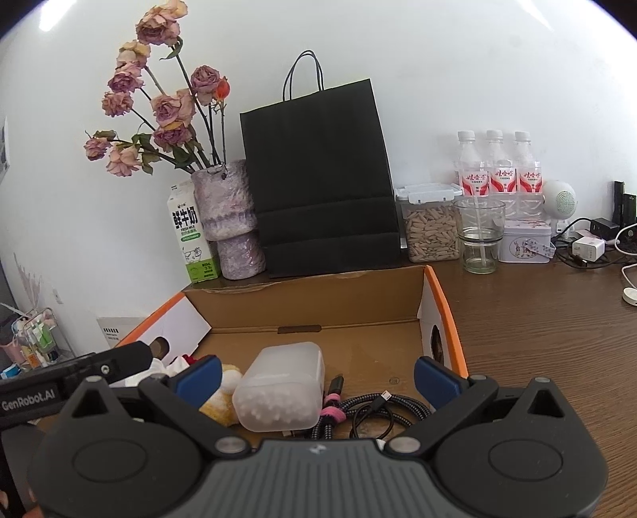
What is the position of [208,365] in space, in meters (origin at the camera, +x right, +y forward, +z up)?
(-0.046, 0.113, -0.032)

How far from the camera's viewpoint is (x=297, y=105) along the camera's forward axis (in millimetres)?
443

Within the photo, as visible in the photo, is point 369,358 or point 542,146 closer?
point 369,358

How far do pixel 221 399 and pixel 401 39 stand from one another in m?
0.653

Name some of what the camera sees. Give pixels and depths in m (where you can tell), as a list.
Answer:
- wooden table [538, 319]: 0.281 m
- cardboard box [319, 303]: 0.355 m
- glass [480, 235]
- coiled braided cable [374, 411]

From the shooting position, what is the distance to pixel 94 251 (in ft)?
2.829

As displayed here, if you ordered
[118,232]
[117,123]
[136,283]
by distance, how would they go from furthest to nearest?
[136,283]
[118,232]
[117,123]

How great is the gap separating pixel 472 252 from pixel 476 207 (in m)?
0.079

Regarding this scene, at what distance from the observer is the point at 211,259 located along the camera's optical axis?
0.632 metres

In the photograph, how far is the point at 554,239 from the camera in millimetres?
443

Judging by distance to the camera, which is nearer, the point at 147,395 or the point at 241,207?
the point at 147,395

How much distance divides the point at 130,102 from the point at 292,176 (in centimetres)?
39.2

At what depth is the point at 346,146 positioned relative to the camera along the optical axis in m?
0.443

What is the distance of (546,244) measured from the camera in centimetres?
38.8

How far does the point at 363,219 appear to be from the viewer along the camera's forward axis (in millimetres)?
486

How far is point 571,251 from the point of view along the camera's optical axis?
1.307 ft

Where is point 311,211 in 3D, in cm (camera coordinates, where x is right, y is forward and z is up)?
(-1.4, 50.7, 13.3)

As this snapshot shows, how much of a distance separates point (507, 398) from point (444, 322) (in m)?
0.147
